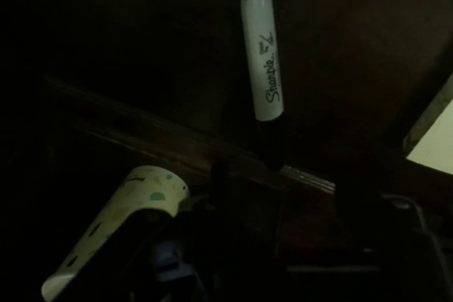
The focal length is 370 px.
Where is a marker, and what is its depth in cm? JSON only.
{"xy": [257, 5], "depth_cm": 20.4}
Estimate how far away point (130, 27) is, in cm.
24.4
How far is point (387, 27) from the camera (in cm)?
20.8
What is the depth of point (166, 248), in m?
0.101
